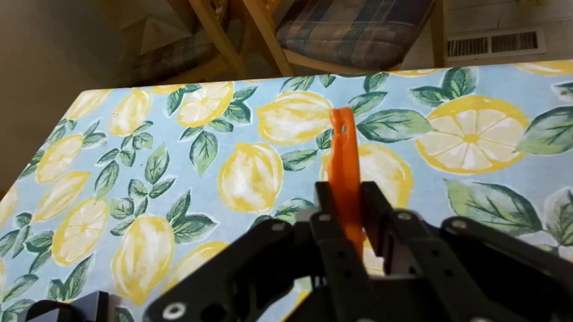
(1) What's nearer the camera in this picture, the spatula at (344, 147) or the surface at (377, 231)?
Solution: the surface at (377, 231)
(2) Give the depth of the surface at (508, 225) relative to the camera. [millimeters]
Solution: 213 millimeters
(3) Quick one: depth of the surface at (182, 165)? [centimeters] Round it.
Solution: 35 centimeters
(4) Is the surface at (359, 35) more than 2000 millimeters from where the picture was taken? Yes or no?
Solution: no
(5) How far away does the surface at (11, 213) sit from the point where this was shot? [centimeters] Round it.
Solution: 42 centimeters
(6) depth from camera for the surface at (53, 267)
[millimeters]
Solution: 343 millimeters
